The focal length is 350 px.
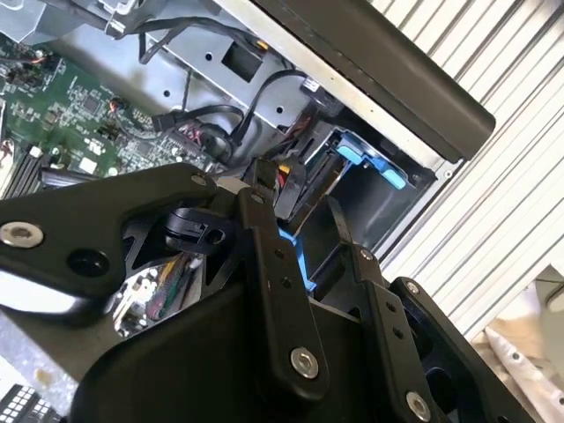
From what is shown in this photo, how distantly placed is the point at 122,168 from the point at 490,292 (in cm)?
45.9

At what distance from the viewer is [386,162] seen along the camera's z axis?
21.8 centimetres

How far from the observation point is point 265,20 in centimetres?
17.3

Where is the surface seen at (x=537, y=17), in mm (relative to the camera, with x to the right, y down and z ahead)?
(250, -189, 337)

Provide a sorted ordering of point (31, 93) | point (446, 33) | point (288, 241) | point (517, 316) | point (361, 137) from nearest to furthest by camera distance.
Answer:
point (288, 241)
point (361, 137)
point (31, 93)
point (446, 33)
point (517, 316)

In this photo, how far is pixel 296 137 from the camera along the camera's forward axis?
267 millimetres

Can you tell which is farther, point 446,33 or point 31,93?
point 446,33

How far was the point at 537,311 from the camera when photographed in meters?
0.68

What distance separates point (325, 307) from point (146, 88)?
12.08 inches

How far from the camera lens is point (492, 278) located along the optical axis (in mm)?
437

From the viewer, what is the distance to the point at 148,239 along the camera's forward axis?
97 mm

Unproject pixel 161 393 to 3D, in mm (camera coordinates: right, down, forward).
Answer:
(-19, 29, 55)

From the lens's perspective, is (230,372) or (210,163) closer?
(230,372)

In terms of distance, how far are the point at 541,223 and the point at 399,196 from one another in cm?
28.9

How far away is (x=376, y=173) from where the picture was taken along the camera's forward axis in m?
0.29

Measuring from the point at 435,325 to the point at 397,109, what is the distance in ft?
0.42

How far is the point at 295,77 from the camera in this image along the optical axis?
24.5cm

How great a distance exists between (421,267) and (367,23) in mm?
321

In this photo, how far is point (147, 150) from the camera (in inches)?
13.09

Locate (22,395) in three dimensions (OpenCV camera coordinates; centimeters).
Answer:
(-24.7, 17.7, 33.1)

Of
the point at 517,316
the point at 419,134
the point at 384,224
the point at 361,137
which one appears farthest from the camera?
the point at 517,316

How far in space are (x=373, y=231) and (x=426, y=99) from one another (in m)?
0.10

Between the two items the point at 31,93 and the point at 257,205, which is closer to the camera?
the point at 257,205
